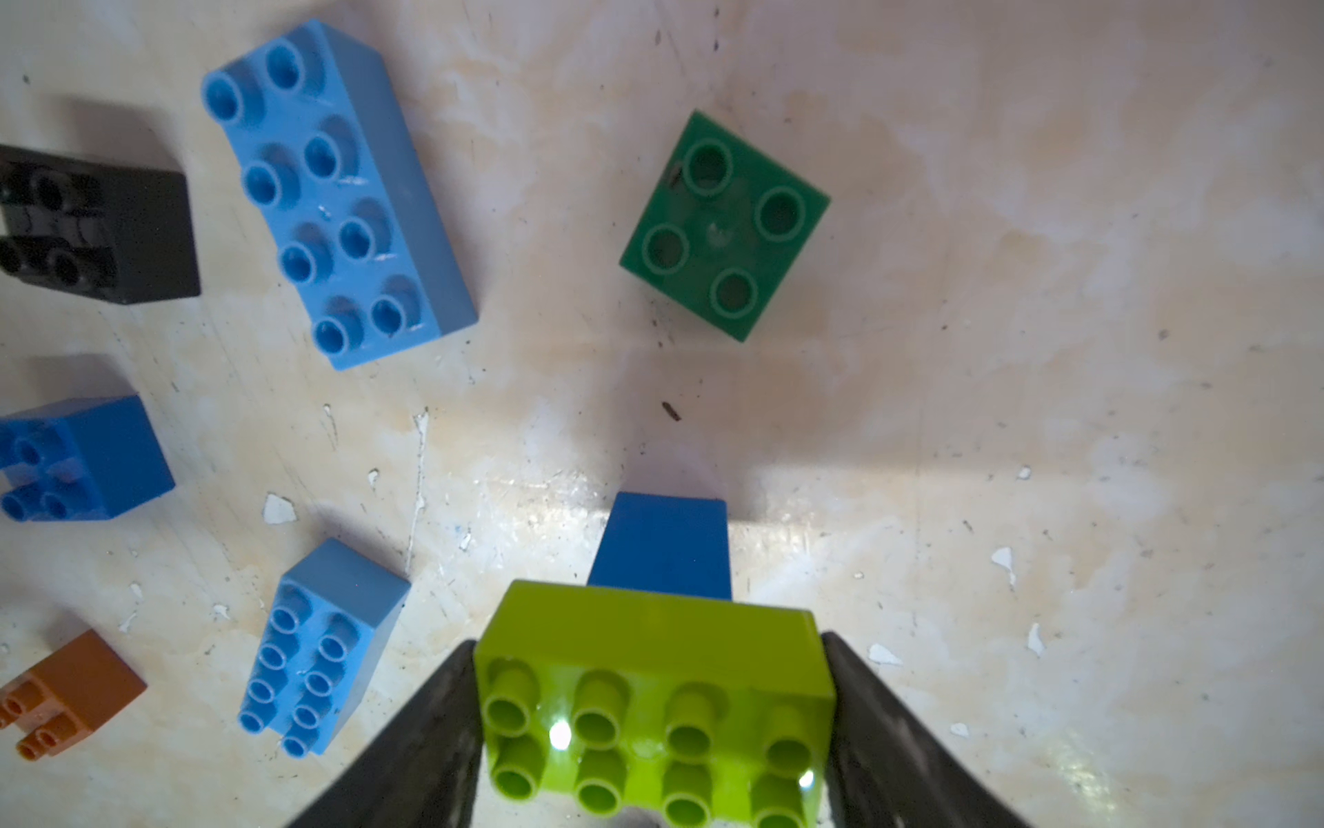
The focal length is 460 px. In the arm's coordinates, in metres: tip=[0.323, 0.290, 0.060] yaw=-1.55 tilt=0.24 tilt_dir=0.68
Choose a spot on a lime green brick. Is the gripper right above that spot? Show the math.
Lime green brick: at (687, 694)
Where the gripper would land: (650, 665)
Gap right in the picture: about 0.008 m
Gap up in the picture: about 0.007 m (measured parallel to the ground, though from here the point appears below the landing spot)
Picture right, in the arm's axes = (cos(yaw), sin(yaw)) = (cos(-1.55), sin(-1.55)) = (0.021, -1.000)
Picture up, in the arm's axes = (-sin(yaw), cos(yaw)) = (1.000, 0.021)
Move = gap right * picture right + gap up * picture up = 0.008 * (0.021, -1.000) + 0.007 * (1.000, 0.021) = (0.007, -0.008) m
New position = tip + move = (0.323, 0.290) + (0.007, -0.008) = (0.330, 0.282) m
Length of the move = sqrt(0.007^2 + (-0.008)^2) = 0.011 m
Lined up (within 0.02 m)? 0.011 < 0.02, so yes
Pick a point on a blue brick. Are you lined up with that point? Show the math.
Blue brick: at (301, 101)
Where the gripper would land: (650, 665)
Gap right in the picture: about -0.079 m
Gap up in the picture: about 0.104 m
Picture right, in the arm's axes = (cos(yaw), sin(yaw)) = (cos(-1.55), sin(-1.55)) = (0.021, -1.000)
Picture up, in the arm's axes = (-sin(yaw), cos(yaw)) = (1.000, 0.021)
Move = gap right * picture right + gap up * picture up = -0.079 * (0.021, -1.000) + 0.104 * (1.000, 0.021) = (0.102, 0.081) m
New position = tip + move = (0.323, 0.290) + (0.102, 0.081) = (0.425, 0.371) m
Length of the move = sqrt(0.102^2 + 0.081^2) = 0.130 m
Lined up (within 0.02 m)? 0.130 >= 0.02, so no
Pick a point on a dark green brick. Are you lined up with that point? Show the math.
Dark green brick: at (714, 257)
Where the gripper would land: (650, 665)
Gap right in the picture: about 0.009 m
Gap up in the picture: about 0.075 m
Picture right, in the arm's axes = (cos(yaw), sin(yaw)) = (cos(-1.55), sin(-1.55)) = (0.021, -1.000)
Picture up, in the arm's axes = (-sin(yaw), cos(yaw)) = (1.000, 0.021)
Move = gap right * picture right + gap up * picture up = 0.009 * (0.021, -1.000) + 0.075 * (1.000, 0.021) = (0.075, -0.007) m
New position = tip + move = (0.323, 0.290) + (0.075, -0.007) = (0.398, 0.283) m
Length of the move = sqrt(0.075^2 + (-0.007)^2) = 0.075 m
Lined up (within 0.02 m)? 0.075 >= 0.02, so no
